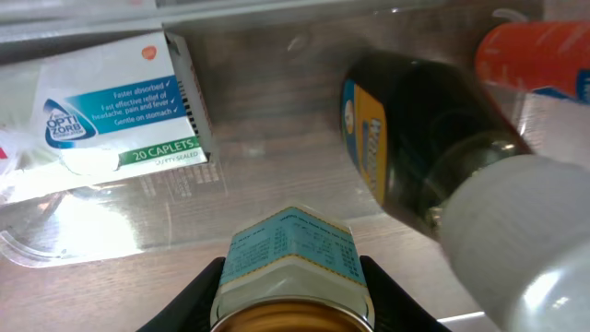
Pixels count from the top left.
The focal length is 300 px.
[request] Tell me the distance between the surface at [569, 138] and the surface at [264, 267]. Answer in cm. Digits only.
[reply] 19
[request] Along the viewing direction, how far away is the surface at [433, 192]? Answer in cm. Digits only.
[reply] 7
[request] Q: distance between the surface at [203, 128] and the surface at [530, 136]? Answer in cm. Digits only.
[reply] 17
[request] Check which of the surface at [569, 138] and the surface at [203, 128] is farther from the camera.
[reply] surface at [569, 138]
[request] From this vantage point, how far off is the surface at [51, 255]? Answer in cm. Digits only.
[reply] 17
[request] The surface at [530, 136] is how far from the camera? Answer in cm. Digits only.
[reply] 17
